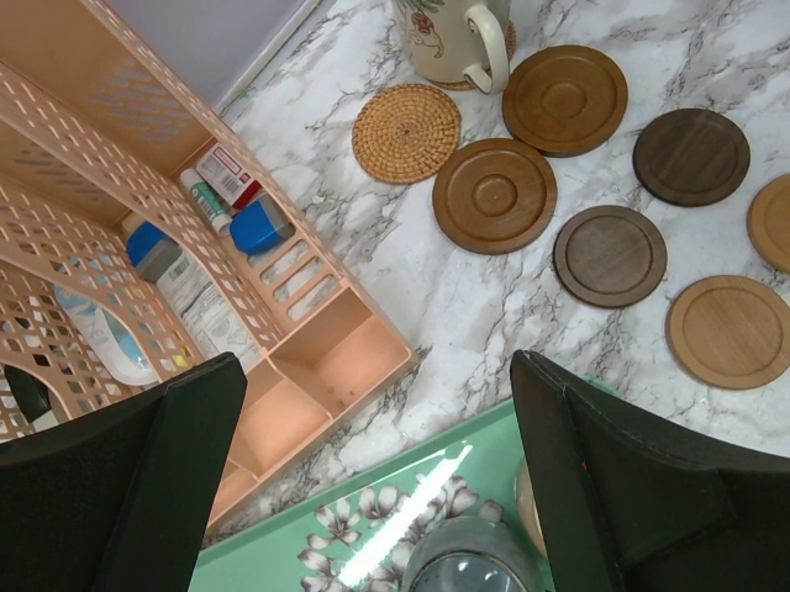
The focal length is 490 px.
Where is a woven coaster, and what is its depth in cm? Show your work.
Location: (407, 130)
Endpoints: (367, 172), (444, 94)
Apparent span = sqrt((444 - 367)^2 + (172 - 94)^2) = 110 px
Real span: about 10.7 cm
Distance = focal length * real span / apparent span = 490 * 10.7 / 110 = 47.7 cm
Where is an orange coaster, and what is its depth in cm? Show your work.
Location: (728, 323)
Endpoints: (728, 276), (728, 387)
Apparent span = 387 - 276 = 111 px
Real span: about 8.7 cm
Distance = focal length * real span / apparent span = 490 * 8.7 / 111 = 38.4 cm
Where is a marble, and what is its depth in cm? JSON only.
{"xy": [467, 308], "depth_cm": 42.4}
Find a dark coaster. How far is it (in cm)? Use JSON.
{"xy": [693, 157], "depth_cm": 40.5}
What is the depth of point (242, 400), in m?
0.148
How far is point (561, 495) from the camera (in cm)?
10.7
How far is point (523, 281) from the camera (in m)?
0.419
